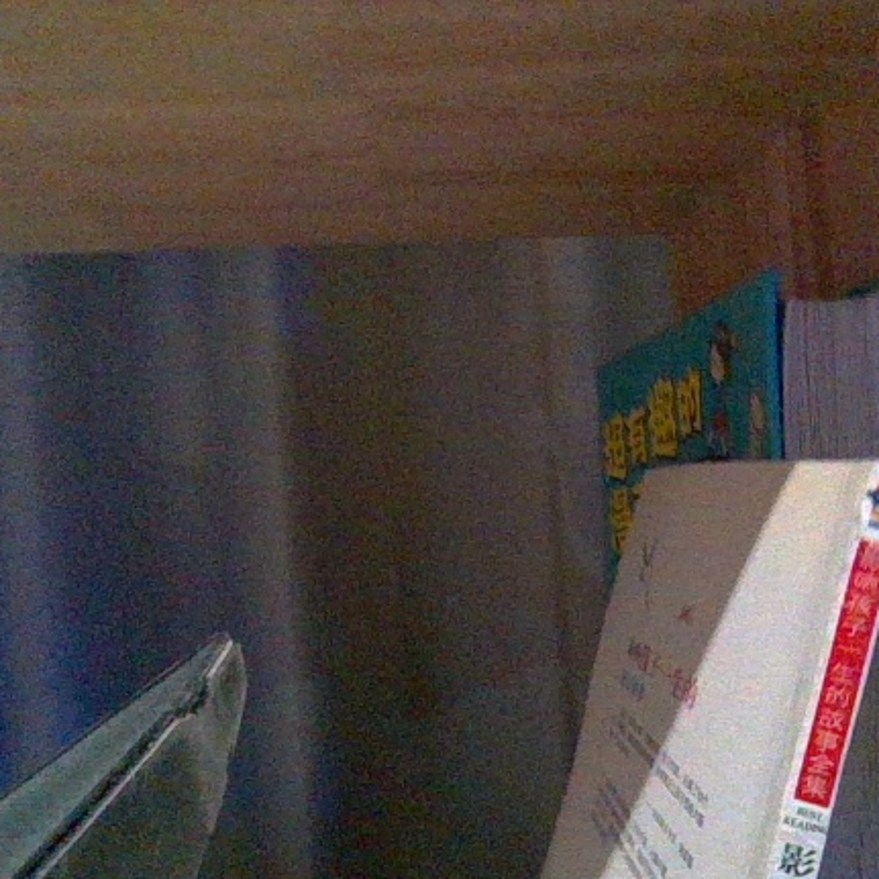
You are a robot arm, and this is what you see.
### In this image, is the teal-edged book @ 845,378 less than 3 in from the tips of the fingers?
no

